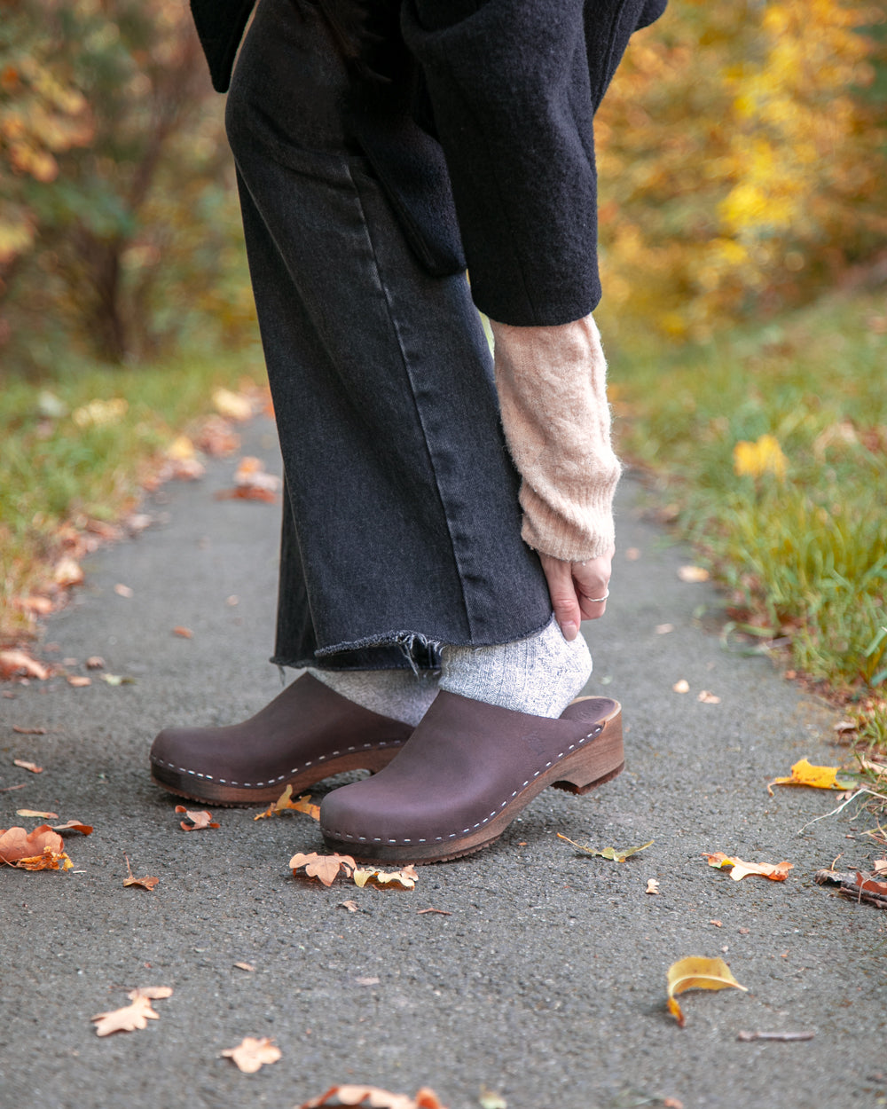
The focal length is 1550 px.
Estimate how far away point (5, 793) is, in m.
1.338
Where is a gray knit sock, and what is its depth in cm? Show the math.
Position in the image: (520, 672)
Edge pixels: (440, 675), (590, 669)
Size in the image = sqrt((590 - 440)**2 + (675 - 669)**2) = 150 px
Actual size ~ 12.3 cm
Depth = focal length * actual size / size in the image = 1550 * 12.3 / 150 = 127.1 cm
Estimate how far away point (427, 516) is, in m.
1.234
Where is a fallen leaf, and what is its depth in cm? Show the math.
Position in the image: (608, 851)
Edge pixels: (558, 837), (650, 846)
Size in the image = sqrt((650 - 558)**2 + (846 - 837)**2) = 92 px
Actual size ~ 7.3 cm
Depth = focal length * actual size / size in the image = 1550 * 7.3 / 92 = 123.0 cm
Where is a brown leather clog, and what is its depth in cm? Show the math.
Position in the image: (469, 779)
Edge pixels: (323, 834), (620, 719)
Size in the image = sqrt((620 - 323)**2 + (834 - 719)**2) = 318 px
Actual size ~ 25.4 cm
Depth = focal length * actual size / size in the image = 1550 * 25.4 / 318 = 123.8 cm
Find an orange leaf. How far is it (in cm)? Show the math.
Position in the image: (749, 868)
Edge pixels: (702, 856), (788, 873)
Size in the image = sqrt((788 - 702)**2 + (873 - 856)**2) = 88 px
Actual size ~ 6.8 cm
Depth = focal length * actual size / size in the image = 1550 * 6.8 / 88 = 119.8 cm
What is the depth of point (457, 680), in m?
1.266
